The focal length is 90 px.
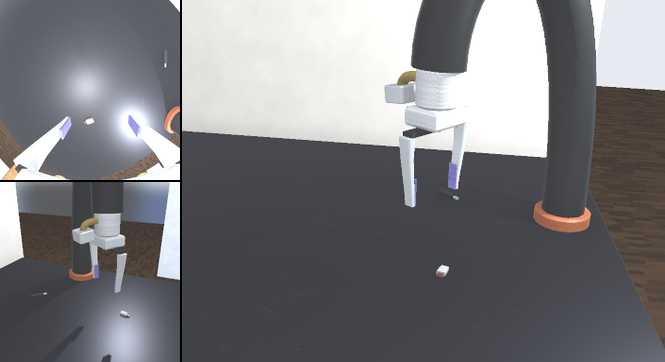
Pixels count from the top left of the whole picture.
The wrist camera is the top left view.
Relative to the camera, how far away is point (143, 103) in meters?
0.202

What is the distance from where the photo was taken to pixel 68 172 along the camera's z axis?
0.269 metres

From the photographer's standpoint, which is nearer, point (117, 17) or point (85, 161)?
point (117, 17)

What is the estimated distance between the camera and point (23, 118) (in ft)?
0.803

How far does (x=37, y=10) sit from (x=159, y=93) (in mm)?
456

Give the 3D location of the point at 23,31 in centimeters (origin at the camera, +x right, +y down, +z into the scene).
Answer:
(-22.5, -18.8, 20.4)

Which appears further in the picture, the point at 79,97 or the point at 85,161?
the point at 85,161

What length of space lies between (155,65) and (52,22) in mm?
301

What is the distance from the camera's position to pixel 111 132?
221 millimetres

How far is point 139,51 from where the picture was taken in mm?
185

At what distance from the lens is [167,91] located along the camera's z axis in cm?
19.0

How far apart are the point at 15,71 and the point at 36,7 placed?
0.229 m

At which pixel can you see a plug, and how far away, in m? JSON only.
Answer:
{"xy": [89, 121], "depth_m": 0.214}

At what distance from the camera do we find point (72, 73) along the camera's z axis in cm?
20.8

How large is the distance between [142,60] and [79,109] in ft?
0.644

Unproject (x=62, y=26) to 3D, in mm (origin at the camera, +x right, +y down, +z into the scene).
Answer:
(-75, -163, 193)

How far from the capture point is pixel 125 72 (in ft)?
0.644
